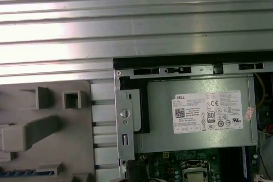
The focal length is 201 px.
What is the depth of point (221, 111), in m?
0.218
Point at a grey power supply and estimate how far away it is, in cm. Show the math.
Location: (195, 113)
Edge pixels: (191, 78), (196, 148)
Apparent size = sqrt((196 - 191)^2 + (148 - 78)^2) = 70 px
Physical size: about 7.7 cm
Depth = focal length * physical size / apparent size = 201 * 7.7 / 70 = 22.1 cm
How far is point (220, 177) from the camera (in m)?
0.354
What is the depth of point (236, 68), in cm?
21.0
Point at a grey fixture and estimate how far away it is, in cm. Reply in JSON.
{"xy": [28, 134], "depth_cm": 23.7}
